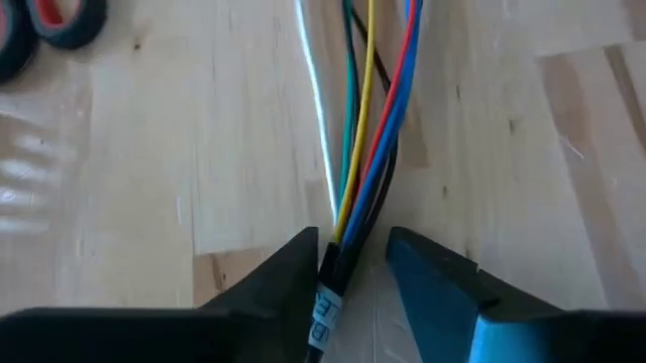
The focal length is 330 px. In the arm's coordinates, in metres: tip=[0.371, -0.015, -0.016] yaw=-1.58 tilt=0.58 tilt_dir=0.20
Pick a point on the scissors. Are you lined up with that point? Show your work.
Scissors: at (32, 20)
Where the gripper would land: (355, 241)
Gap right in the image: about -0.124 m
Gap up in the image: about 0.087 m
Image right, in the arm's axes = (cos(yaw), sin(yaw)) = (cos(-1.58), sin(-1.58)) = (-0.009, -1.000)
Image up, in the arm's axes = (-sin(yaw), cos(yaw)) = (1.000, -0.009)
Move = gap right * image right + gap up * image up = -0.124 * (-0.009, -1.000) + 0.087 * (1.000, -0.009) = (0.088, 0.123) m
New position = tip + move = (0.371, -0.015) + (0.088, 0.123) = (0.459, 0.108) m
Distance to move = sqrt(0.088^2 + 0.123^2) = 0.151 m
Lined up (within 0.02 m)? 0.151 >= 0.02, so no
